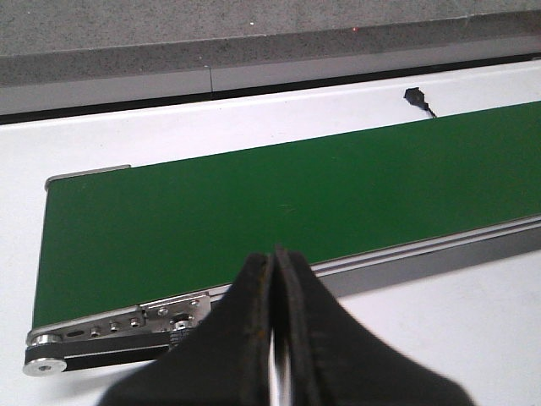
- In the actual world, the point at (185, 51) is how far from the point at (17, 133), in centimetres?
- 24.1 centimetres
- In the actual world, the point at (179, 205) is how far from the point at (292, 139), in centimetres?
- 21.5 centimetres
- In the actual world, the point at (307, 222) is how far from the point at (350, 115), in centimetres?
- 25.9 centimetres
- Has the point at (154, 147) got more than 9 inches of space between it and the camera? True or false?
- true
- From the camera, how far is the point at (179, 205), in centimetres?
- 38.1 centimetres
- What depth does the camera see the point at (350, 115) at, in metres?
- 0.581 metres
